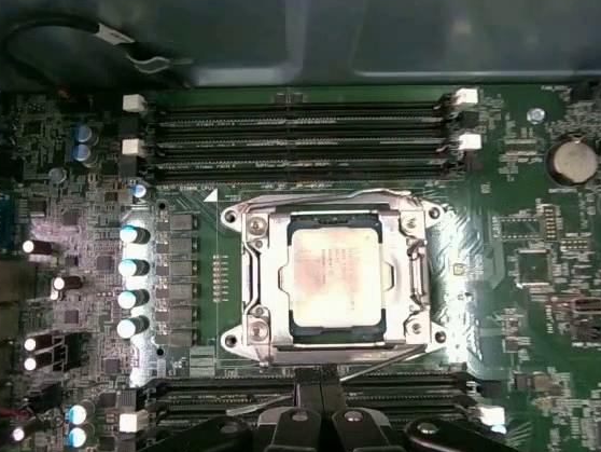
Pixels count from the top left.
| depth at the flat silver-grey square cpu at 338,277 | 7.4 inches |
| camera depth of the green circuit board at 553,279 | 7.8 inches |
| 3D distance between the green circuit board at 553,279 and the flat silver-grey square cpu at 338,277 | 4.0 inches |
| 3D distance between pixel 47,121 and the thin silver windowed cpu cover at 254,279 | 4.9 inches |
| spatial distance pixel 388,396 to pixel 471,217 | 3.5 inches |
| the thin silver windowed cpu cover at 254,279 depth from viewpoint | 7.5 inches |
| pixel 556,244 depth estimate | 7.9 inches |
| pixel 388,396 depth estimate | 7.4 inches |
